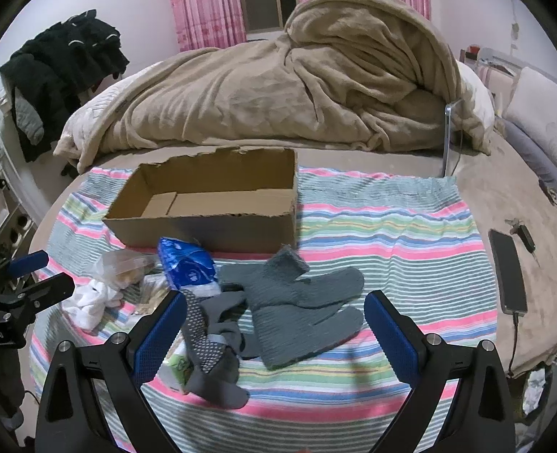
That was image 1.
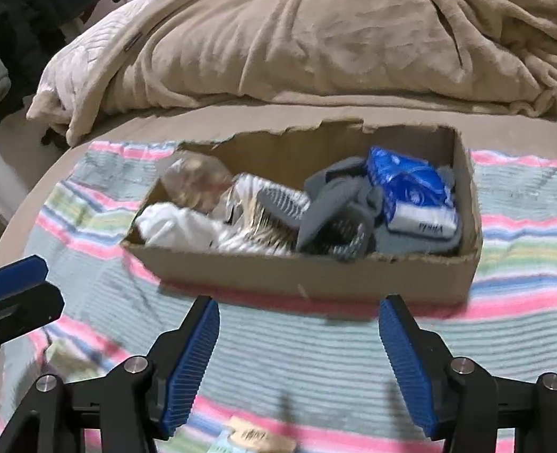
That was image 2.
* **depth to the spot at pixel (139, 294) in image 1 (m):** 0.228
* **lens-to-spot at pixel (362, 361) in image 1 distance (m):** 0.157
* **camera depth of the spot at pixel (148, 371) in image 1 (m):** 0.061
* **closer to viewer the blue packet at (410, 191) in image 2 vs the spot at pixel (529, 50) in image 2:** blue packet at (410, 191) in image 2
